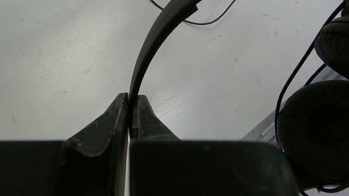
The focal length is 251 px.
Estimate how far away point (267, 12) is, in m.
0.434
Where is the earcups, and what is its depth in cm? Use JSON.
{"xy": [316, 133], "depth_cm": 16.2}
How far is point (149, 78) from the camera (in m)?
0.353
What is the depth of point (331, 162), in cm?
15.3
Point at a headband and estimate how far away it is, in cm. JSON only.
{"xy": [159, 37], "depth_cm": 10.9}
